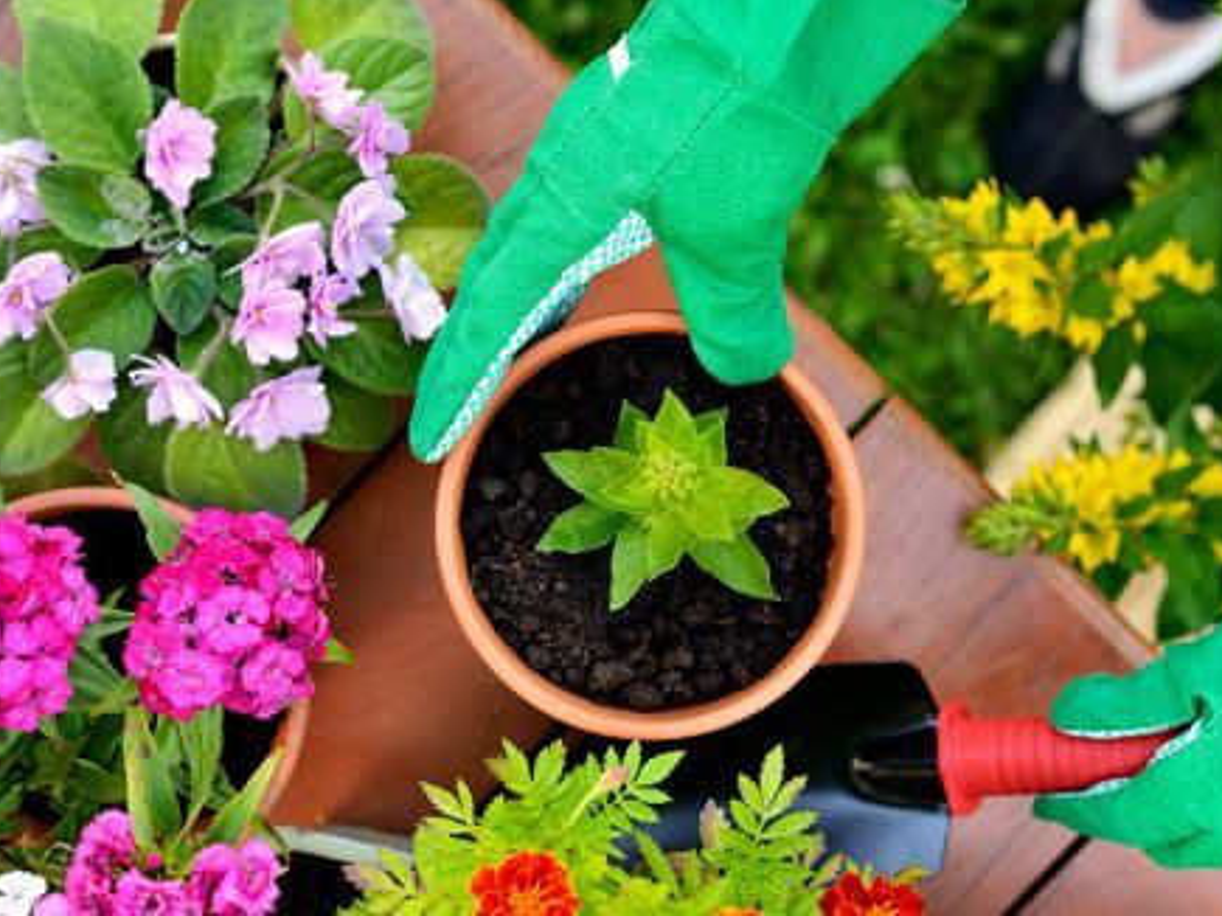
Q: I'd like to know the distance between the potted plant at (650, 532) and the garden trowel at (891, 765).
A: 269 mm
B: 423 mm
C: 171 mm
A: C
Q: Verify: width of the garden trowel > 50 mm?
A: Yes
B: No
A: A
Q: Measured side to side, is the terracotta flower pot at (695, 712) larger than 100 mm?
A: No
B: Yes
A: B
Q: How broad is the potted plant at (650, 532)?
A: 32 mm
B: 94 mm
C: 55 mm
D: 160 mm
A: D
